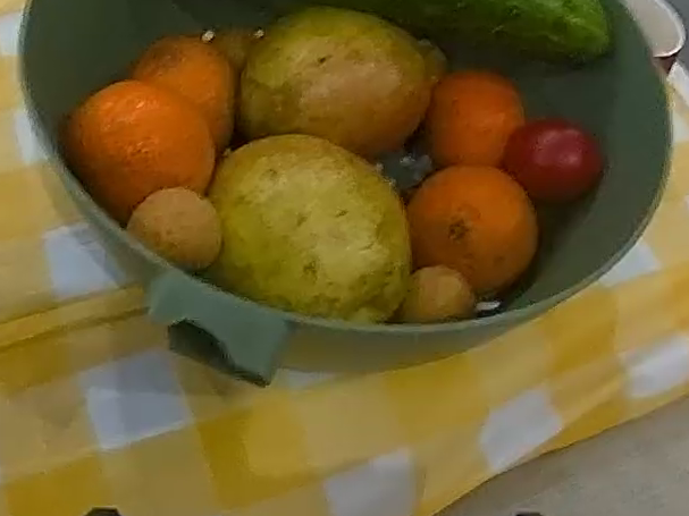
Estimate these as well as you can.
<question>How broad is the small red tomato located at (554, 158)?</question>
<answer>31 mm</answer>
